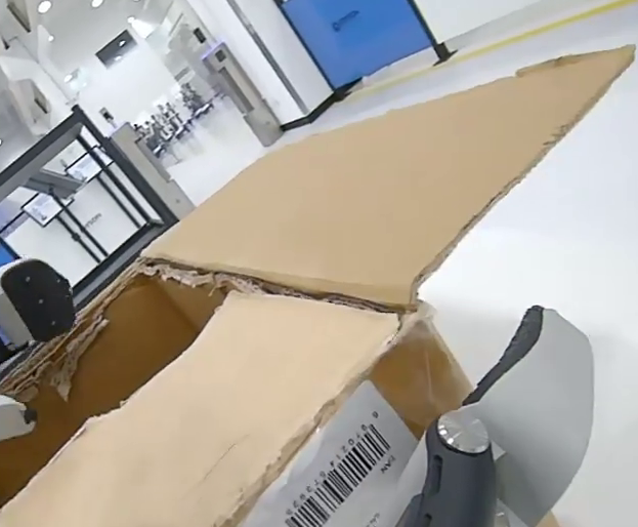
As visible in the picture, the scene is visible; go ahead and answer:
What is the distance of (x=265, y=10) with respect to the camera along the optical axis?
4356 mm

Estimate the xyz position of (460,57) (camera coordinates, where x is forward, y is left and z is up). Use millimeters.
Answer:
(3520, -902, 1351)

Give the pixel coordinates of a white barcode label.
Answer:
[344,479]

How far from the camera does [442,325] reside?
148.6cm

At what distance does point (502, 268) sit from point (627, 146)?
566 mm

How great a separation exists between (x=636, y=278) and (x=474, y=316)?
1.267 ft

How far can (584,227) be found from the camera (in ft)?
4.79

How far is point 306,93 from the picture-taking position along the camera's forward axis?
472.4cm

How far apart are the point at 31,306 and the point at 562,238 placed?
145.6cm

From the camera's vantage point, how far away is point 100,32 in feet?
18.39

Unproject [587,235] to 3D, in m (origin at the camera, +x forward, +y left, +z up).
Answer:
(1.430, -0.700, 0.067)

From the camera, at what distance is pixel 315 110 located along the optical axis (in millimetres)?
4765

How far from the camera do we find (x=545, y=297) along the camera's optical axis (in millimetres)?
1331

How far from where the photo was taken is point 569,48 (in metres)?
2.50
